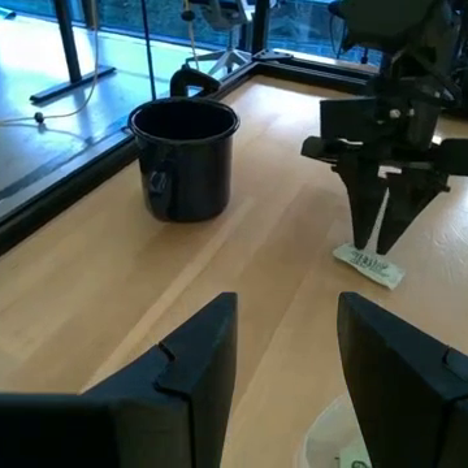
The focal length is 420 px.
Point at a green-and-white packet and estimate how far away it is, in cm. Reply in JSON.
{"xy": [372, 265], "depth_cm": 37.7}
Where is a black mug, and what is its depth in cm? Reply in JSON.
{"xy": [185, 128], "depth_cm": 43.3}
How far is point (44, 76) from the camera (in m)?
2.892
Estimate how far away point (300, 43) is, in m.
3.055
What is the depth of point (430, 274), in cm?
37.5
